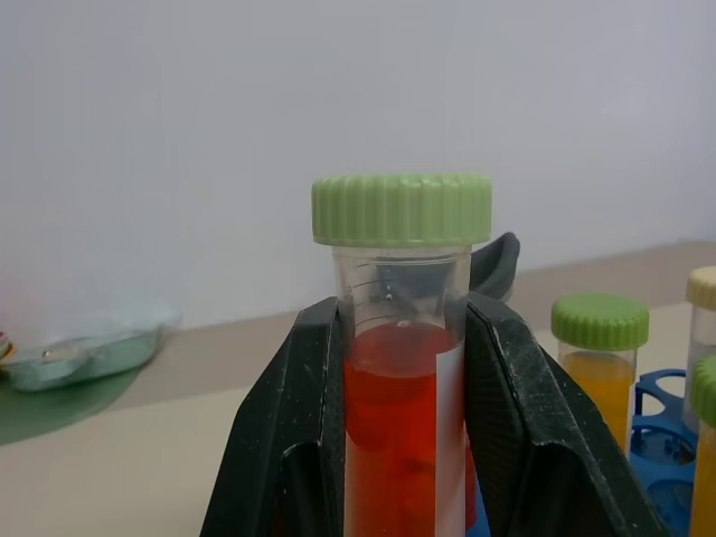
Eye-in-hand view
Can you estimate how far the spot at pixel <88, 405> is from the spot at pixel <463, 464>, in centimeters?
~41.8 cm
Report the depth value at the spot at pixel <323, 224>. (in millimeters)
Looks like 75 mm.
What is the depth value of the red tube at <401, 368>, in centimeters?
Approximately 7.8 cm.
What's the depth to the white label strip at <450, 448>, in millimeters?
About 83 mm.
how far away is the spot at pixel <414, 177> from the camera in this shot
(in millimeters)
It's about 68 mm away.
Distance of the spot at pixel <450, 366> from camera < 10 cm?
Yes.
